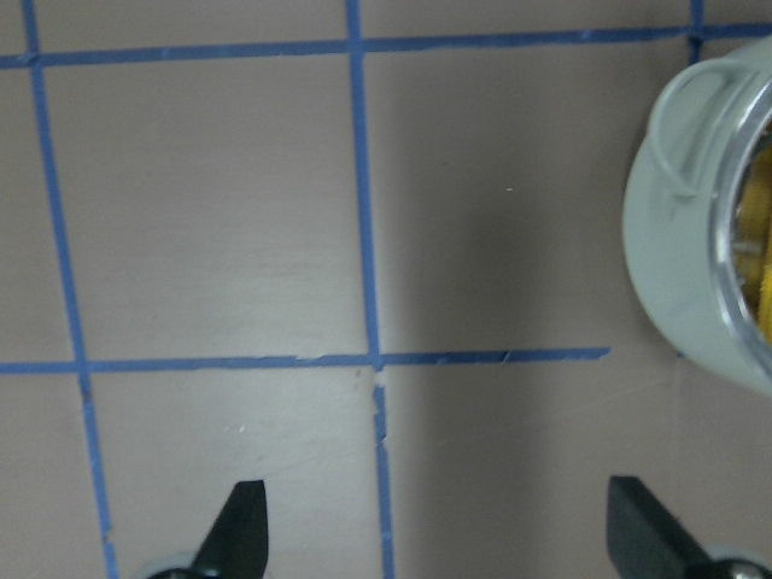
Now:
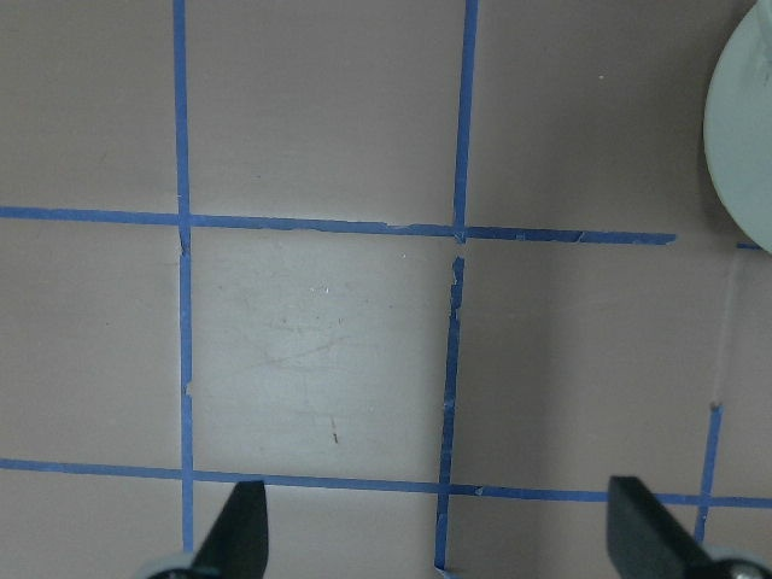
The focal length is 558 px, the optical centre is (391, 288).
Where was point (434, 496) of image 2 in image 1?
out of view
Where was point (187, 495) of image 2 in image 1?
out of view
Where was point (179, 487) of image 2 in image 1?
out of view
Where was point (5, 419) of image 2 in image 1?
out of view
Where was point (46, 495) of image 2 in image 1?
out of view
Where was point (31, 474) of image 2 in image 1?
out of view
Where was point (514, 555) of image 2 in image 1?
out of view
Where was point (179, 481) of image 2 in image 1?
out of view
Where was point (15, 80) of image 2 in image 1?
out of view
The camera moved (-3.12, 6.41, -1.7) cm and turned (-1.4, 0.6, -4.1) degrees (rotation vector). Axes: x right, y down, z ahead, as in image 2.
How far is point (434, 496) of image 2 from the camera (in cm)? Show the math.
Match in image 1: out of view, so can't triangulate
Depth ≈ 52.1 cm
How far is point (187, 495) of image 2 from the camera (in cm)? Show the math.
Match in image 1: out of view, so can't triangulate
Depth ≈ 53.0 cm
